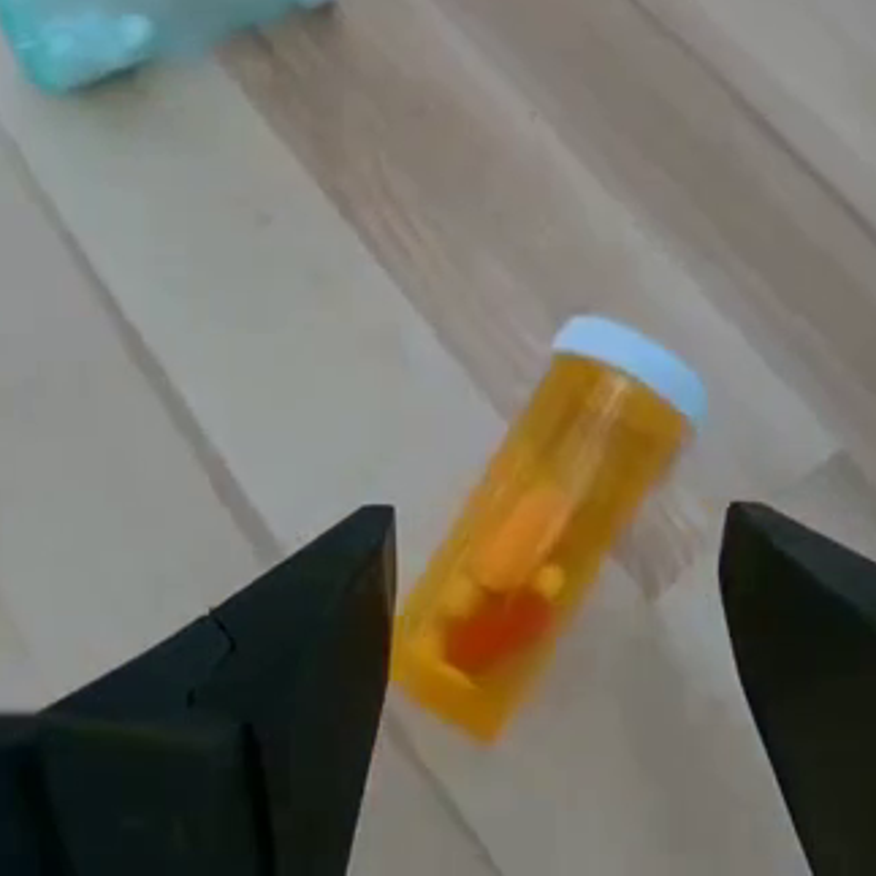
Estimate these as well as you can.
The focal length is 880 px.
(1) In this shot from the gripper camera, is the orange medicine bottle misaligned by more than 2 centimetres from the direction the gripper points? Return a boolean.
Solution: false
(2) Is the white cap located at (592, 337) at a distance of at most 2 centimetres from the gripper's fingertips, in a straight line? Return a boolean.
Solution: false
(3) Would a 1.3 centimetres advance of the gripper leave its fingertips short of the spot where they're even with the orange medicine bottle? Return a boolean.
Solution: true
